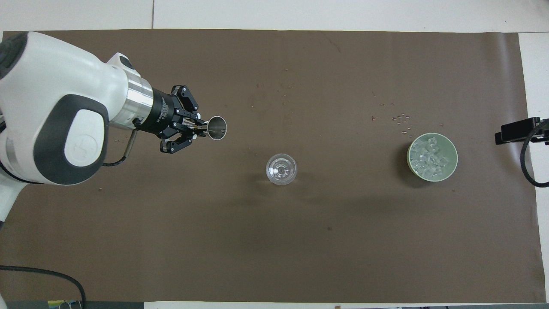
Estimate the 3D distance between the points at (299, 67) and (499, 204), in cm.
70.1
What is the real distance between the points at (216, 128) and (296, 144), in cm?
31.6
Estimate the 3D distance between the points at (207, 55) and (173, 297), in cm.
70.2
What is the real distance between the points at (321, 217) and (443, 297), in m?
0.395
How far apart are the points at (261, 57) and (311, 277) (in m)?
0.655
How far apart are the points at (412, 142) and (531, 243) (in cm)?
42.9
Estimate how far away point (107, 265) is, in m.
0.814
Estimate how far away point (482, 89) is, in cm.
87.9
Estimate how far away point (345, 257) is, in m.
0.821
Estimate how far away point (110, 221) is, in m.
0.830
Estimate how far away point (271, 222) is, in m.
0.839
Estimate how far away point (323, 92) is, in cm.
87.9
